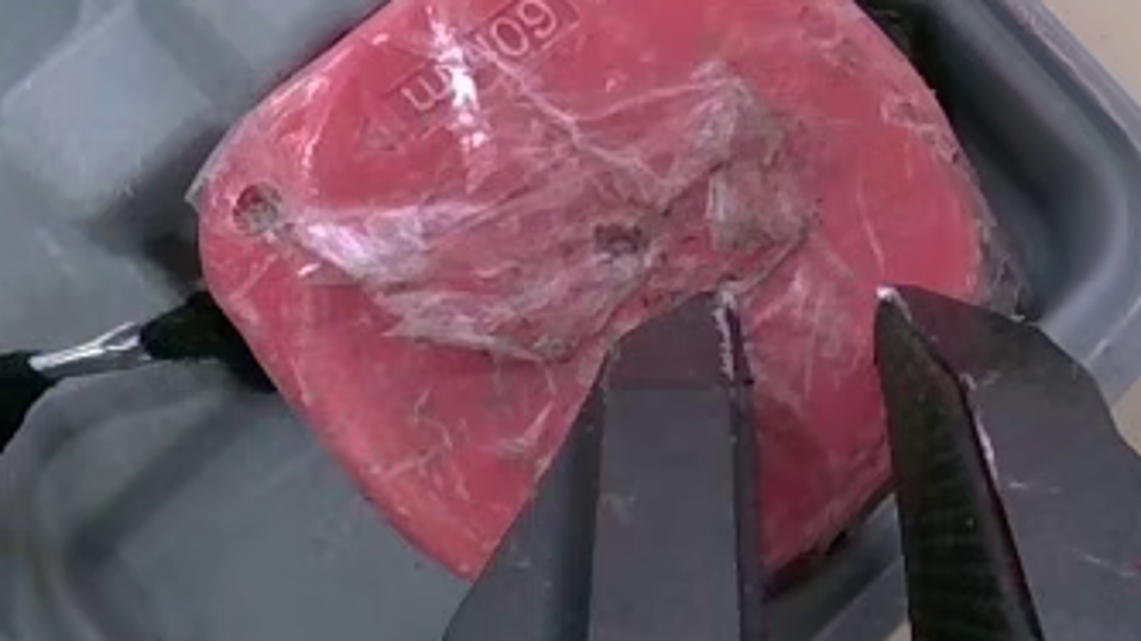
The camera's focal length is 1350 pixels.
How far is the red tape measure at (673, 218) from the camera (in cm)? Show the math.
True size ≈ 5.1 cm
Endpoints: (353, 475), (893, 43)
Size in the image = √((893 - 353)² + (475 - 43)²) = 692 px
Distance = focal length × true size / size in the image = 1350 × 5.1 / 692 = 9.9 cm
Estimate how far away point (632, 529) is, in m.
0.068
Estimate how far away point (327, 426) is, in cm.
9.6
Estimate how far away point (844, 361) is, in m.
0.098
